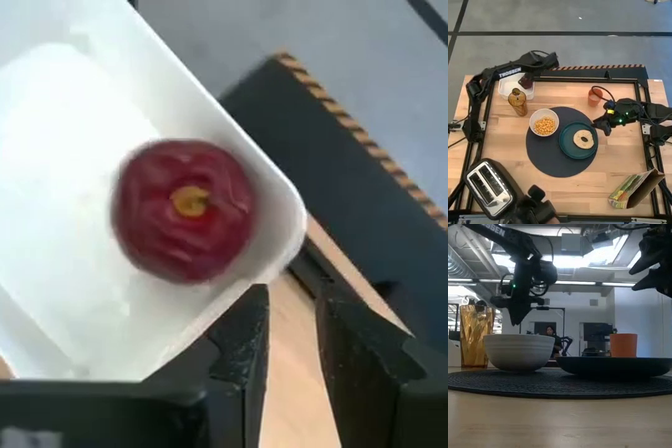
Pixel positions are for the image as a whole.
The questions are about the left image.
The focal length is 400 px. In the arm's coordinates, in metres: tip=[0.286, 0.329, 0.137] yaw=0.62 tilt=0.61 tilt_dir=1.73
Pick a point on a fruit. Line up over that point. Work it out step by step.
Fruit: pixel (183, 210)
Going straight down, the gripper lands at: (199, 304)
Error right in the image ≈ -0.021 m
Error up in the image ≈ 0.038 m
Image right, in the arm's axes = (cos(yaw), sin(yaw)) = (cos(0.62), sin(0.62)) = (0.814, 0.581)
Image up, in the arm's axes = (-sin(yaw), cos(yaw)) = (-0.581, 0.814)
Move = error right × image right + error up × image up = -0.021 × (0.814, 0.581) + 0.038 × (-0.581, 0.814) = (-0.039, 0.019) m
Goal = tip + move = (0.286, 0.329) + (-0.039, 0.019) = (0.247, 0.348) m
Distance to move = √((-0.039)² + 0.019²) = 0.043 m
Lined up already (within 0.02 m)? 0.043 ≥ 0.02, so no
